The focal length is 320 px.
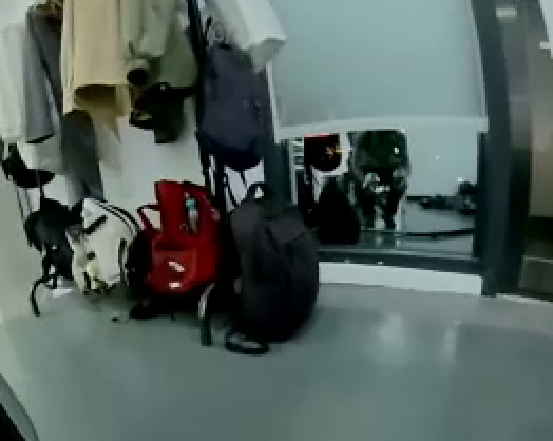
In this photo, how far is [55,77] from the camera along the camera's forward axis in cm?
111.5

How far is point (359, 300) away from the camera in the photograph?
4.027 ft

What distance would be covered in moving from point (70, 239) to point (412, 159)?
1462mm

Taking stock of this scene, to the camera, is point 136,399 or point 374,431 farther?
point 136,399

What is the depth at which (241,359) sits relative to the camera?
0.822m

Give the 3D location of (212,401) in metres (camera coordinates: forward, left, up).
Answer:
(0.633, 0.135, -0.406)

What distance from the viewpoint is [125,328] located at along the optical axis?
1050mm

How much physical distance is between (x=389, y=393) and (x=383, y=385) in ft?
0.108

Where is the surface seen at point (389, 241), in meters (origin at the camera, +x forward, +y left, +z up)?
(1.490, -0.510, -0.078)

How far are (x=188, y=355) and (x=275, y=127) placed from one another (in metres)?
1.120

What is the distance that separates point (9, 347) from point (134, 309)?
553 mm

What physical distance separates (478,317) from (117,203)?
5.170 ft

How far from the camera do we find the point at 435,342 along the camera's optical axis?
88.5 centimetres

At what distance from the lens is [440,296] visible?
4.073ft

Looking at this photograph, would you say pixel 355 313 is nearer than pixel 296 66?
Yes

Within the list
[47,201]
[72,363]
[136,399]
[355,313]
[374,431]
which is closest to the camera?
[374,431]

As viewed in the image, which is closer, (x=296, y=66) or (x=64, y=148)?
(x=64, y=148)

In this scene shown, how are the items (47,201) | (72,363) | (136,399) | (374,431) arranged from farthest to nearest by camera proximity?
(47,201) → (72,363) → (136,399) → (374,431)

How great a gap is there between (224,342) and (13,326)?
1112mm

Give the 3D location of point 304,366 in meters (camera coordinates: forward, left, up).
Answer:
(0.784, -0.087, -0.369)

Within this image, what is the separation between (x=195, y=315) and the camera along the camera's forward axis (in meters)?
1.154

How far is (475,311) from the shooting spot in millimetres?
1098

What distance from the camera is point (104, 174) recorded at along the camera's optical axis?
1456 mm
